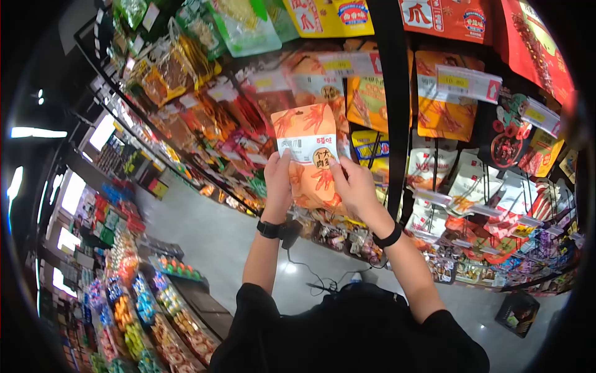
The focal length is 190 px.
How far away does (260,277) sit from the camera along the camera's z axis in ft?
1.328

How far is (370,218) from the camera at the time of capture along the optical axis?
340mm

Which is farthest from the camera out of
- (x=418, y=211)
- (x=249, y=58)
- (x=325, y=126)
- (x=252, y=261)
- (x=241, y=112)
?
(x=418, y=211)

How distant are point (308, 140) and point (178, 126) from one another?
34.68 inches

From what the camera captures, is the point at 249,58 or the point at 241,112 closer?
the point at 249,58

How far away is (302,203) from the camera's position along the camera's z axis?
1.560 feet

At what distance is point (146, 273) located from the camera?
1.224 m

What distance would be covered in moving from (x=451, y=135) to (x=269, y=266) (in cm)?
55.3

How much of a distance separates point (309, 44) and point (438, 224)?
80.6 cm

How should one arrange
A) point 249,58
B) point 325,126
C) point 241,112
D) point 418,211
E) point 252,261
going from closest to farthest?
1. point 325,126
2. point 252,261
3. point 249,58
4. point 241,112
5. point 418,211

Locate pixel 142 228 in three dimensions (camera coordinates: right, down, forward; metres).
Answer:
(-3.467, 0.948, 3.069)

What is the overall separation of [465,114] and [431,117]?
9.0 centimetres

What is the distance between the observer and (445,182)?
583 millimetres

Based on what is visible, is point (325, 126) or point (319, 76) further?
point (319, 76)

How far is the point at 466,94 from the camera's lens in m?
0.162

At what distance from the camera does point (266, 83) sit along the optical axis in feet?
1.083

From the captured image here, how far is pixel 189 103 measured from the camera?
0.494 metres

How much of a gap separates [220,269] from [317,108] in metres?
2.014

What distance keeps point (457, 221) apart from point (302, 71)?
80.6cm

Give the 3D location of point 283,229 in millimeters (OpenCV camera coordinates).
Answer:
(-36, 97, 413)

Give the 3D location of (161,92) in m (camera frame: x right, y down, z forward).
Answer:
(-0.640, -0.430, 0.637)

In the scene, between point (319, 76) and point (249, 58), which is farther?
point (249, 58)

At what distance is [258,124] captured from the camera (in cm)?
64.7
